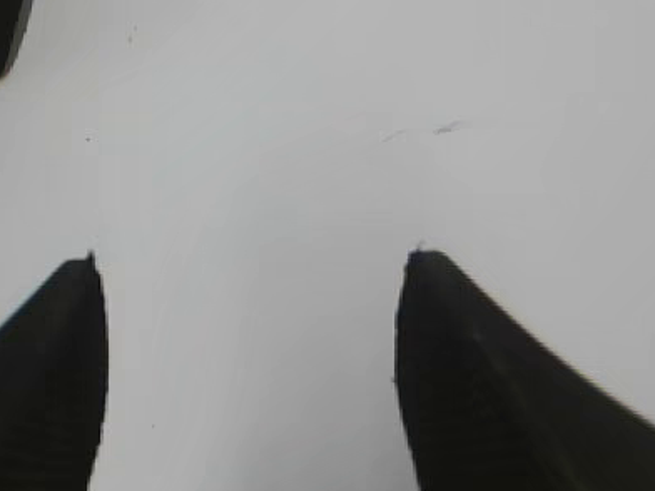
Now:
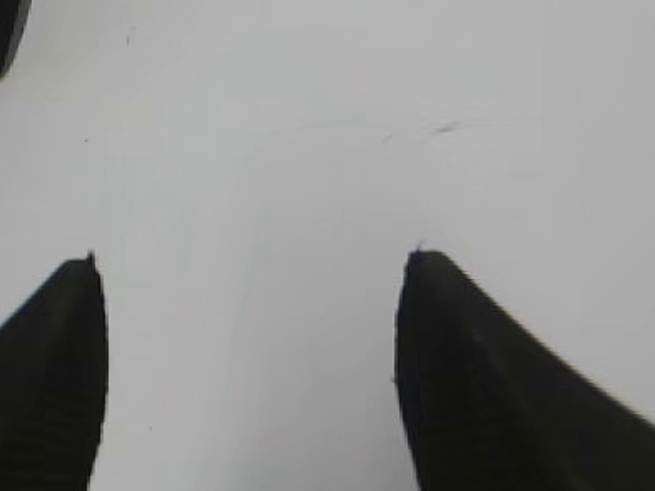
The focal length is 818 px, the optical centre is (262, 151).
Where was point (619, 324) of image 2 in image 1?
[618, 325]
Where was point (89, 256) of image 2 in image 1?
[89, 256]
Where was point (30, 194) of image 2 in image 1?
[32, 193]
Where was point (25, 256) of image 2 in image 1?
[28, 255]
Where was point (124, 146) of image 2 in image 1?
[126, 145]
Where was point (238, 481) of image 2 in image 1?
[240, 480]
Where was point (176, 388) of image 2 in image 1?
[178, 387]
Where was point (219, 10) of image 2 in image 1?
[221, 10]
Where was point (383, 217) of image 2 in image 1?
[384, 218]
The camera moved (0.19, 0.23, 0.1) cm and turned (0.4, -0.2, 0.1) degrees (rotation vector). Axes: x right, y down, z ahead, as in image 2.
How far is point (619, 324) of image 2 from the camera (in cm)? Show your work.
In image 1: (618, 325)
Lens distortion: small
Corrected for the turn = (618, 325) rotated by (-0.4, 0.2, -0.1) degrees = (622, 331)
Parallax in y = 331 - 324 = 7 px, too small to triangulate
Depth by eye: about 33.7 cm
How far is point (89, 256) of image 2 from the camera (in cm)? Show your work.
In image 1: (89, 256)
Lens distortion: small
Corrected for the turn = (89, 256) rotated by (-0.4, 0.2, -0.1) degrees = (92, 262)
Parallax in y = 262 - 256 = 6 px, too small to triangulate
Depth by eye: about 35.8 cm
